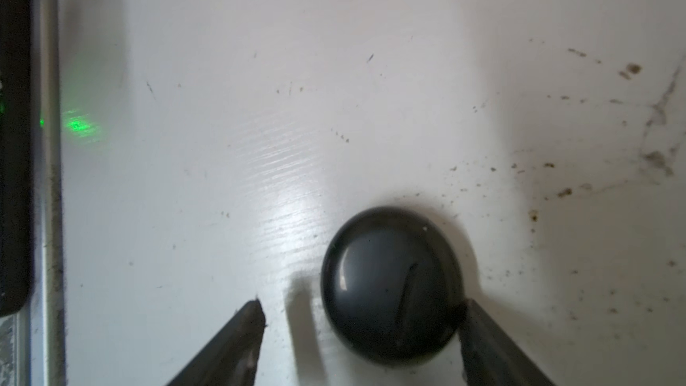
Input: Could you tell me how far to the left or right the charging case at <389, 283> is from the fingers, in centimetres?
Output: Right 1.1 cm
